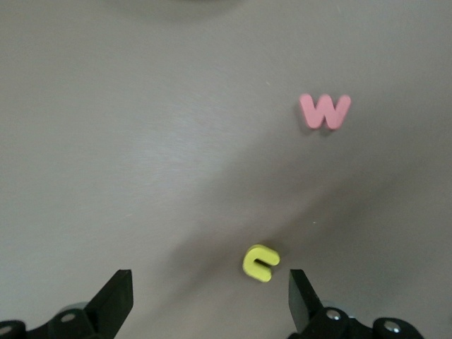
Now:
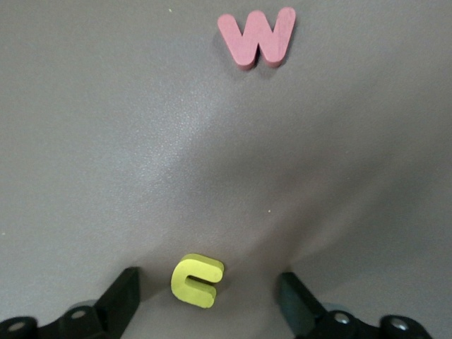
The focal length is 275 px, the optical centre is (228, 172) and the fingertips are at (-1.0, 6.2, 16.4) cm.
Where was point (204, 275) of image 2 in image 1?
[267, 259]
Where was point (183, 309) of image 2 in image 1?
[244, 281]
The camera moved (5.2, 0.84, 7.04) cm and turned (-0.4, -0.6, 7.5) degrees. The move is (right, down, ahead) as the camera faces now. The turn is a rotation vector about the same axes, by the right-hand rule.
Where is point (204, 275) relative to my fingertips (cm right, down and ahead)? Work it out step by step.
Same point in image 1: (267, 259)
Lens distortion: small
Without the rotation = (267, 259) rotated by (0.4, 0.6, -7.5) degrees = (281, 251)
Parallax in x = 281 - 204 = 77 px
Pixels from centre = 281 - 228 = 53 px
Depth = (focal length * move right - pixels from centre * move ahead) / parallax = (275 * 5.2 - 53 * 7.04) / 77 = (1430 - 373.12) / 77 = 1056.88 / 77 = 13.7 cm
Right of the camera = (x - centre x) * depth / focal length = (204 - 228) * 13.7 / 275 = -1.2 cm
Down from the camera = (y - centre y) * depth / focal length = (275 - 172) * 13.7 / 275 = 5.1 cm
From the fingertips = (right, down, depth) - fingertips = (-1.2, 5.1, 13.7) - (-1.0, 6.2, 16.4) = (-0.2, -1.1, -2.7) cm
If I closed now, would that point be between the fingertips? maybe
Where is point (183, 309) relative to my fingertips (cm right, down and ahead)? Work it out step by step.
Same point in image 1: (244, 281)
Lens distortion: small
Without the rotation = (244, 281) rotated by (0.4, 0.6, -7.5) degrees = (261, 276)
Parallax in x = 261 - 183 = 78 px
Pixels from centre = 261 - 228 = 33 px
Depth = (focal length * move right - pixels from centre * move ahead) / parallax = (275 * 5.2 - 33 * 7.04) / 78 = (1430 - 232.32) / 78 = 1197.68 / 78 = 15.4 cm
Right of the camera = (x - centre x) * depth / focal length = (183 - 228) * 15.4 / 275 = -2.5 cm
Down from the camera = (y - centre y) * depth / focal length = (309 - 172) * 15.4 / 275 = 7.7 cm
From the fingertips = (right, down, depth) - fingertips = (-2.5, 7.7, 15.4) - (-1.0, 6.2, 16.4) = (-1.5, 1.5, -1.0) cm
If I closed now, would that point be between the fingertips? maybe
